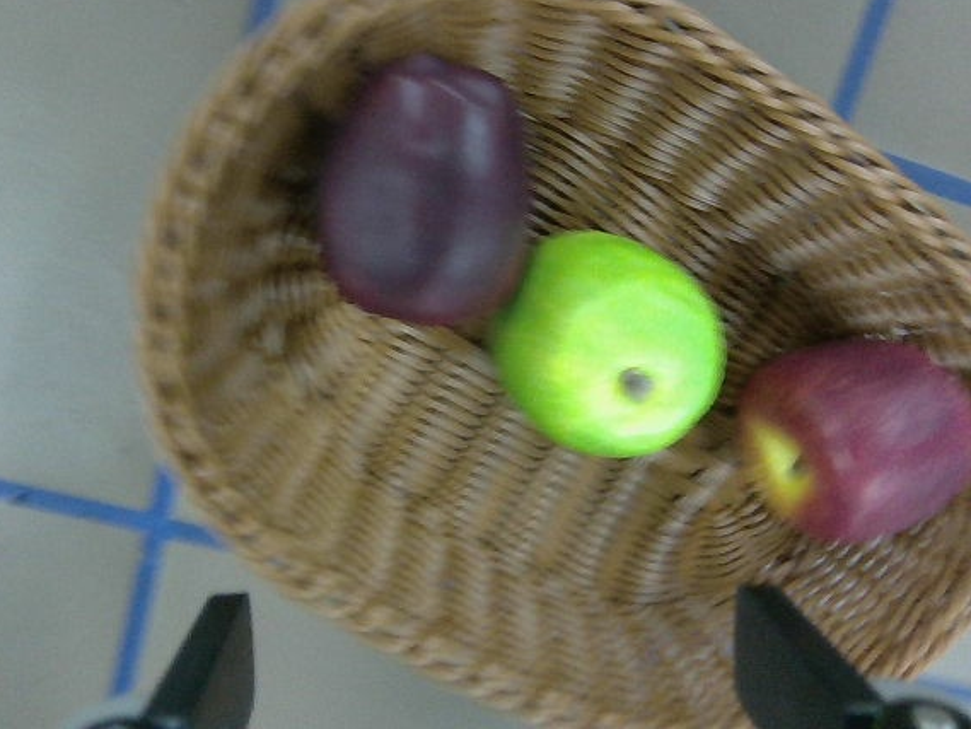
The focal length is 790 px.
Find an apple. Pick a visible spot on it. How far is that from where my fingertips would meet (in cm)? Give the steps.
Where the fingertips would meet: pixel (488, 605), depth ≈ 16.0 cm
Apple: pixel (857, 425), depth ≈ 28.5 cm
Ahead = object depth - fingertip depth = 28.5 - 16.0 = 12.5 cm
Right of the fingertips ≈ 14.2 cm
Down from the fingertips ≈ -1.9 cm
Straight-line distance = sqrt(ahead^2 + right^2 + down^2) = sqrt(12.5^2 + 14.2^2 + (-1.9)^2) = 19.0 cm
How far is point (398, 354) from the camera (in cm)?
32.2
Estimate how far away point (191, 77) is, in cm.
30.0
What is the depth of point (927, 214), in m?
0.28
